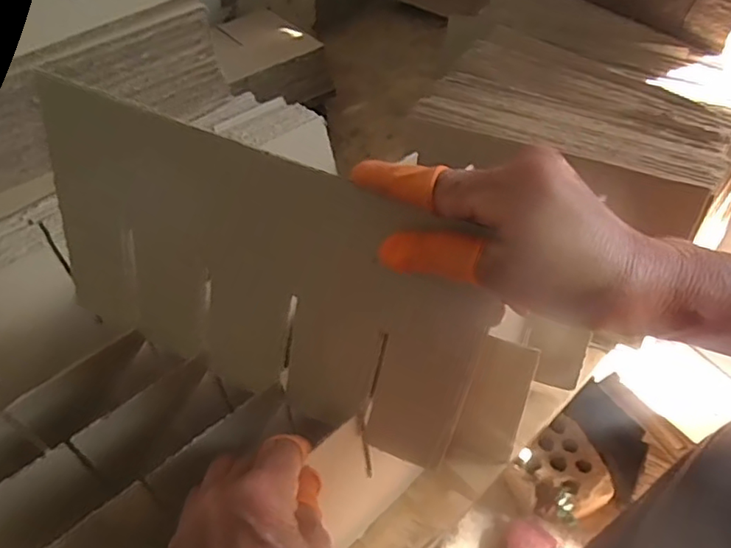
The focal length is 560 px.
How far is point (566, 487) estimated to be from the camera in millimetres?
732

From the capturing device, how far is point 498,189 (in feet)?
0.736

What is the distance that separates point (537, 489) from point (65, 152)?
2.217ft

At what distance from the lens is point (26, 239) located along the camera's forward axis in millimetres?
472

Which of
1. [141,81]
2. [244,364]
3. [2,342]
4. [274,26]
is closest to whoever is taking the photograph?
[244,364]

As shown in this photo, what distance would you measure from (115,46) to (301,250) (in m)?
0.340

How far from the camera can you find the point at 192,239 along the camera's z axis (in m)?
0.334

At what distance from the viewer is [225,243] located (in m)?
0.327

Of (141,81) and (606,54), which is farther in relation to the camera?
(606,54)

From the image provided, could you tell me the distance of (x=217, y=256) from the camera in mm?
334

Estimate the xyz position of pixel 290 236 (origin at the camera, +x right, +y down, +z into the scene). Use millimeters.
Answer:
(-41, -20, 305)

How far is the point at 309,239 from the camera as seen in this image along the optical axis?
301 millimetres

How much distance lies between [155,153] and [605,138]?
1.314 ft

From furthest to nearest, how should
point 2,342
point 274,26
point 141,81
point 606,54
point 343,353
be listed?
point 274,26, point 606,54, point 141,81, point 2,342, point 343,353

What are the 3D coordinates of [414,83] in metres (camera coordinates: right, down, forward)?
(0.079, -0.309, 0.914)

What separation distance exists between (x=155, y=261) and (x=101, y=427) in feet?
0.350

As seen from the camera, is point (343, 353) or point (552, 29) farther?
point (552, 29)

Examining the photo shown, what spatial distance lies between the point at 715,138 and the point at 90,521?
566mm

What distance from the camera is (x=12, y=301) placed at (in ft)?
1.516

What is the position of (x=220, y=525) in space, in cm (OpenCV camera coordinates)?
(-6.4, 11.1, 24.8)

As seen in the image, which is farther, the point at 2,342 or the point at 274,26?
the point at 274,26

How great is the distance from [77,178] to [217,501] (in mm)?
212

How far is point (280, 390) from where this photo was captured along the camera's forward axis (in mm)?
359
